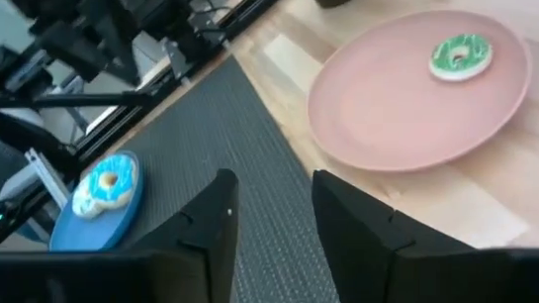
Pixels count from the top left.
1. Along the tool's pointing axis, how far past the tip is the plate at (399, 120)?
19.5cm.
2. Should the hand be moved left or right to match up with the blue-iced donut at (116, 170)?
Left.
3. Which direction, left or right, aligns the end effector with the plate at (399, 120)?
Right.
4. how far forward along the gripper's axis is the blue-iced donut at (116, 170) relative to the finger tips
34.9cm.
